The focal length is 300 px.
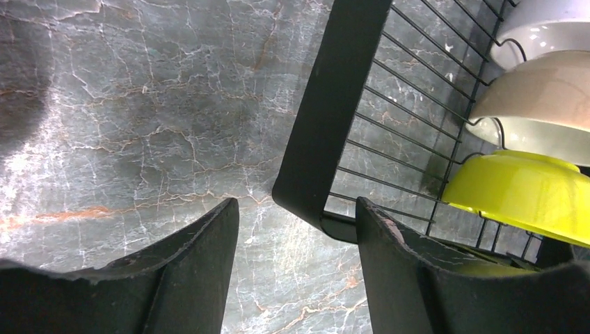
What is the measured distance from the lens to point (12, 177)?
0.418 feet

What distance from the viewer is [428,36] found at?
0.239m

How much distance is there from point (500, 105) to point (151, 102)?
0.781ft

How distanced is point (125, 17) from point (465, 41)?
264 mm

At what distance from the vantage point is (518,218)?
0.649 ft

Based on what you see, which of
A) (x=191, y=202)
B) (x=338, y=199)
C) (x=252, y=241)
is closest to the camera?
(x=191, y=202)

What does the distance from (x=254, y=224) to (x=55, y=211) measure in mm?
101

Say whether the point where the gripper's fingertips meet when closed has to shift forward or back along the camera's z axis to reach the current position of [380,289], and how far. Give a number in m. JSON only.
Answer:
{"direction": "back", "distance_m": 0.048}

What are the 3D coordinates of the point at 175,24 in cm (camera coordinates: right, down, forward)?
(-6.2, -7.1, 14.8)

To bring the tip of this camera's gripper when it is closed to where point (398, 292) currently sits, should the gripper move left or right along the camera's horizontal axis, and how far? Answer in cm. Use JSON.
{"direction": "right", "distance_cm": 3.0}

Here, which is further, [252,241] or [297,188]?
[252,241]

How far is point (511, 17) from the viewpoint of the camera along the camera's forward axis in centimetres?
23.8

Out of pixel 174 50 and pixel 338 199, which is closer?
pixel 174 50

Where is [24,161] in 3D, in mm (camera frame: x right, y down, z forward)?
(-119, -3, 128)

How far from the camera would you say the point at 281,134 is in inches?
7.48

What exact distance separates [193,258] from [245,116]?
0.107m

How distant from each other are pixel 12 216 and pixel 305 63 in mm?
166

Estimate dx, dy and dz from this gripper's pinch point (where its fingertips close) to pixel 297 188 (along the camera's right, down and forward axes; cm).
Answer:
(0.1, -0.7, 1.5)

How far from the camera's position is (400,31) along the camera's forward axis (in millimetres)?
224

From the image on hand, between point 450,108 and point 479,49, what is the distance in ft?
0.210

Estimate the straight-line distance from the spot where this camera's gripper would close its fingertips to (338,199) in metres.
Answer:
0.081

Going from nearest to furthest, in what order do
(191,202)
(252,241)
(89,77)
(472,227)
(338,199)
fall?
(89,77), (191,202), (252,241), (338,199), (472,227)

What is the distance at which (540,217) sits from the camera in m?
0.192

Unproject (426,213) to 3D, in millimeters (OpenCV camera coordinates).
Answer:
(121, 43, 285)

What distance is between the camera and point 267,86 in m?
0.179

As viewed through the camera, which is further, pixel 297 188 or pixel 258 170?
pixel 258 170

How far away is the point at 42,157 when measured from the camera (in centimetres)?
13.1
